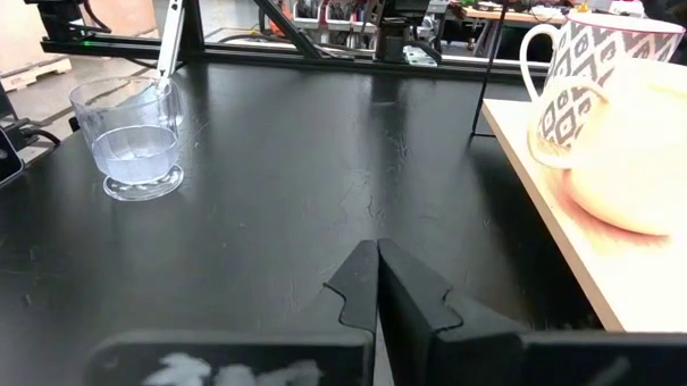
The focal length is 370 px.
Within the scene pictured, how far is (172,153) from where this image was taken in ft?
1.049

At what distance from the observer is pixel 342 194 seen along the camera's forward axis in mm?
340

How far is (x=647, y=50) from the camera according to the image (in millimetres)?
272

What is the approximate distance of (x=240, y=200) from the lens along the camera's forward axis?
32.2 centimetres

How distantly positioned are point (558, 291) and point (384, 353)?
13.7cm

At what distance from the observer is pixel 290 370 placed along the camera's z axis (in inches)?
1.44

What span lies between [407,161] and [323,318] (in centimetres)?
34.6

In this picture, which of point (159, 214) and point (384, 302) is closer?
point (384, 302)

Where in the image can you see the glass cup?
(139, 144)

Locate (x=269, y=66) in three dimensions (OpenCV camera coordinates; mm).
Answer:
(-130, -223, 650)

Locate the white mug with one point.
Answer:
(587, 82)

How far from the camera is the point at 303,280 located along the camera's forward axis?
0.821 ft

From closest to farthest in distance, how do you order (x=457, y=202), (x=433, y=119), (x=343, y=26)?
(x=457, y=202), (x=433, y=119), (x=343, y=26)

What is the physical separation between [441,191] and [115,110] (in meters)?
0.281

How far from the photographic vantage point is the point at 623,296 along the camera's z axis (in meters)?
0.194

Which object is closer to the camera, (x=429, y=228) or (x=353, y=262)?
(x=353, y=262)

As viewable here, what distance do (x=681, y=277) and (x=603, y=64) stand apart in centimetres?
16.4

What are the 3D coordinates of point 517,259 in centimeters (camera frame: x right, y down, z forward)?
(13.2, 5.0, 28.2)

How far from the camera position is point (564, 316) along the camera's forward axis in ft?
0.785
